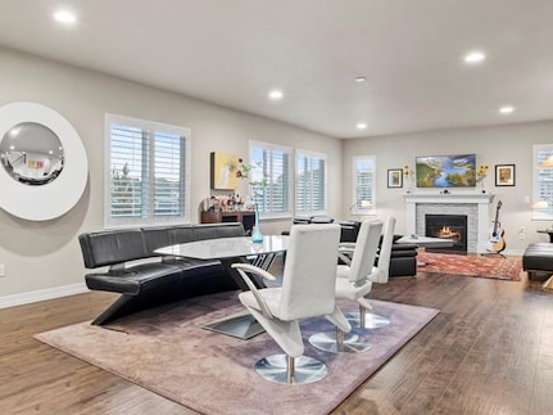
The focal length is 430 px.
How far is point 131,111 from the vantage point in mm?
5634

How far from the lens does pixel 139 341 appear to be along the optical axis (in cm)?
334

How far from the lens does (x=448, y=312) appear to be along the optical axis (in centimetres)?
456

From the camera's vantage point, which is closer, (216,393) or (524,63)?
(216,393)

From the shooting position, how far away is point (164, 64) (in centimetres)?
497

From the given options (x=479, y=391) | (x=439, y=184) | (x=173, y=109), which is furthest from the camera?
(x=439, y=184)

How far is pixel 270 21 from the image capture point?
12.6ft

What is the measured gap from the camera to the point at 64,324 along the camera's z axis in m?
3.76

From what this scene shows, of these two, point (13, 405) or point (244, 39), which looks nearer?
point (13, 405)

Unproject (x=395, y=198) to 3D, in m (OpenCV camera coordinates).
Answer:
(2.86, -0.23, 10.82)

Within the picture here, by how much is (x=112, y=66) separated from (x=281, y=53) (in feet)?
6.71

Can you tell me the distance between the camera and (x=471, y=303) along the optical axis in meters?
4.97

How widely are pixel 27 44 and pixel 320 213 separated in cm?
742

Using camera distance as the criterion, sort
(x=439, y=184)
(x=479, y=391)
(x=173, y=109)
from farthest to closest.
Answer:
(x=439, y=184)
(x=173, y=109)
(x=479, y=391)

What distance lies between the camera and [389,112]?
8.00 metres

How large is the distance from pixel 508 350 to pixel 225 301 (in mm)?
2619

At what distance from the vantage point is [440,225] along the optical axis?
10185 millimetres

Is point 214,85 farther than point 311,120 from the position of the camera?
No

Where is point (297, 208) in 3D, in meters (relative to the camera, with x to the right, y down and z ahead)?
(0.42, 0.02, 9.48)

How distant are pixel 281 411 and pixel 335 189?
29.7ft

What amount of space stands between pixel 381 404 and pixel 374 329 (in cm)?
139

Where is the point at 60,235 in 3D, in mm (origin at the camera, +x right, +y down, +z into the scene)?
(-2529, 331, 4797)

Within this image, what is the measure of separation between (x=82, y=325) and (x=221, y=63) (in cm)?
323
